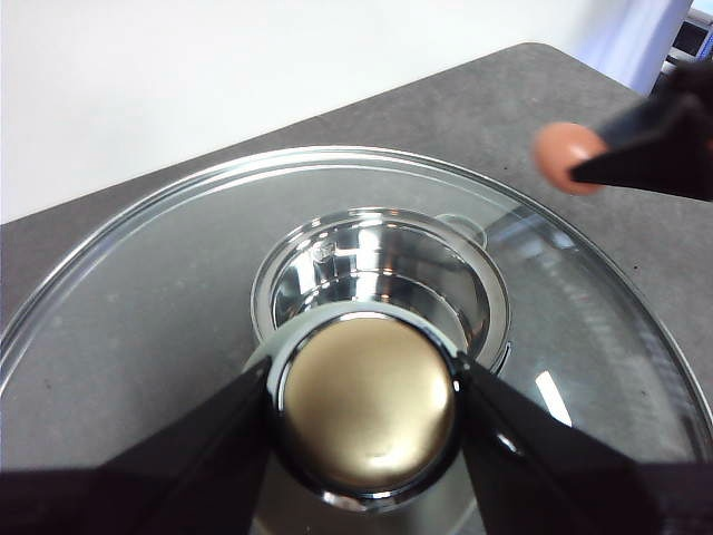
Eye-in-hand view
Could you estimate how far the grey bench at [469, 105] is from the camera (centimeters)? around 94.7 centimeters
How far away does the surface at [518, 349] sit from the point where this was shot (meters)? around 0.593 meters
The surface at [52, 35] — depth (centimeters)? around 60.2 centimeters
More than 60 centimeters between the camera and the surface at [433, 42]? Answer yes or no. yes
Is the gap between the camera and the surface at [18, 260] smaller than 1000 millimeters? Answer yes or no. yes
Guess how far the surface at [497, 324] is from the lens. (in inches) around 18.1 inches
